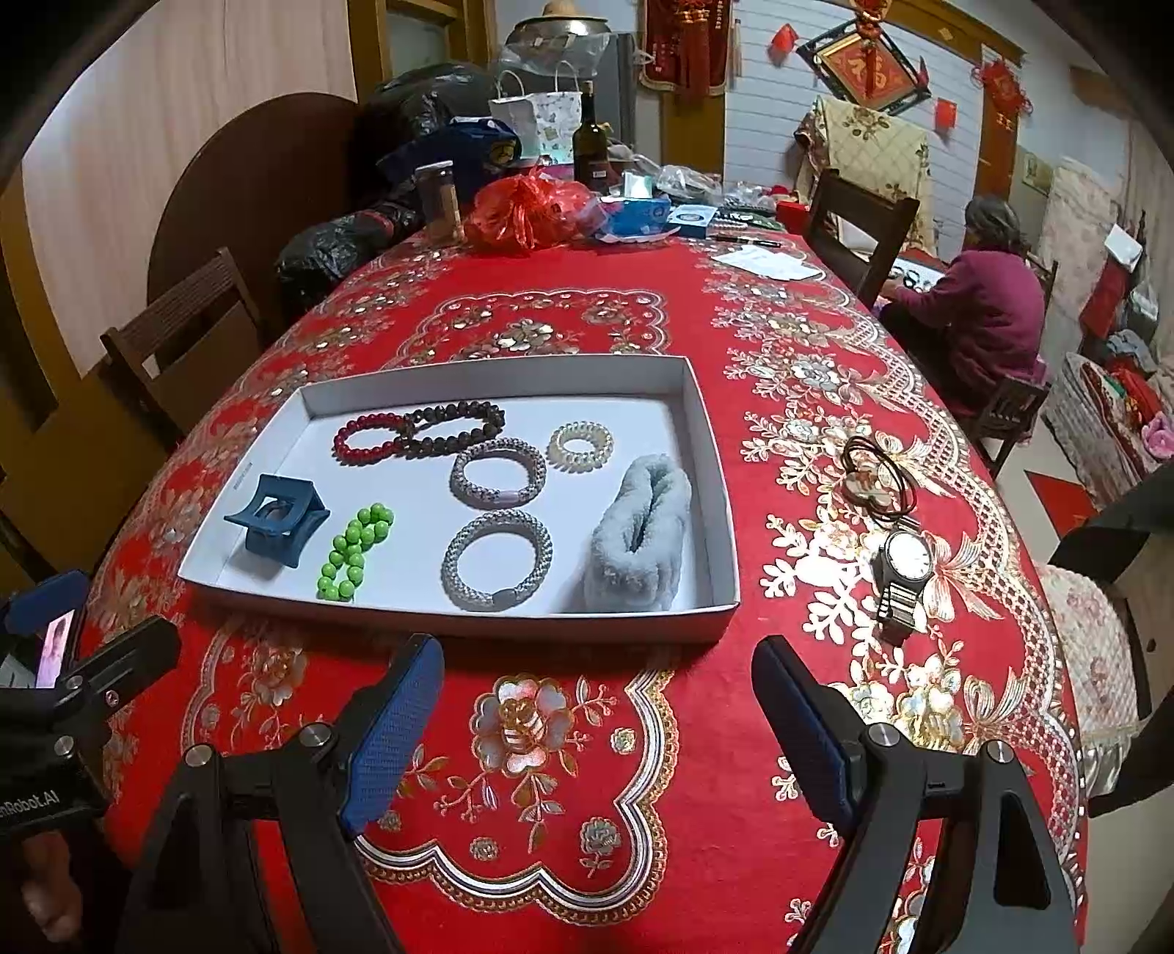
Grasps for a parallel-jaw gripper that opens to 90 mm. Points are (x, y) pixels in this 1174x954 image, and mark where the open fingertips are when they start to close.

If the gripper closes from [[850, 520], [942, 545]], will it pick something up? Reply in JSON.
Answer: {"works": false, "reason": "slips"}

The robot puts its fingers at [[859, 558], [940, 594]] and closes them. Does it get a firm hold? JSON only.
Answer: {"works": true}

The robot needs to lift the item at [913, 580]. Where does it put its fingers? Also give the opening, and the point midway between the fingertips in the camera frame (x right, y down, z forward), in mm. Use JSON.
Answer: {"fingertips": [[851, 564], [949, 591]], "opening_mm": 72, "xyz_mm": [183, 34, 215]}

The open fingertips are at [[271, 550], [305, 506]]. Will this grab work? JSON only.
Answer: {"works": false, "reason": "too_narrow"}

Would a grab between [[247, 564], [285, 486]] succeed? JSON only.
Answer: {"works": true}

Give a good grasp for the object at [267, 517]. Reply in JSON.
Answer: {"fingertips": [[252, 577], [324, 482]]}

